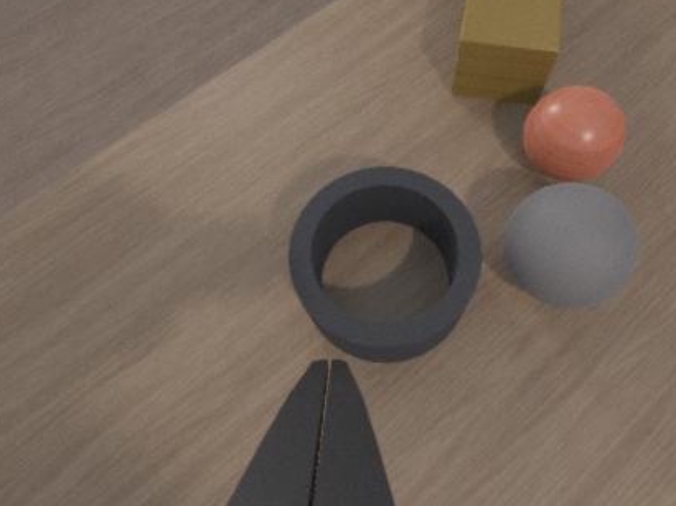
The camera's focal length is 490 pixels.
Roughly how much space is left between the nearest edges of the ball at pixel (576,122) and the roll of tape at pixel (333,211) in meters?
0.063 m

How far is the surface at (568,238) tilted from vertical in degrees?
65 degrees

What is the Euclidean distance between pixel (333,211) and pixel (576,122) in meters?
0.142 m

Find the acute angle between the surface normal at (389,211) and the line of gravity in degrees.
90 degrees

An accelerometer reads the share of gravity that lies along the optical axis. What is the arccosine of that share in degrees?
22 degrees

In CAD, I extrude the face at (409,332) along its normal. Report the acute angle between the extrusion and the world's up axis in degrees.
0 degrees

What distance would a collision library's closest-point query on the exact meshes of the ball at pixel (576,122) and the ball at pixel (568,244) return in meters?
0.015 m

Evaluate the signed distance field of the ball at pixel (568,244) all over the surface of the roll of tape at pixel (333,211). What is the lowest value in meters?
0.016 m

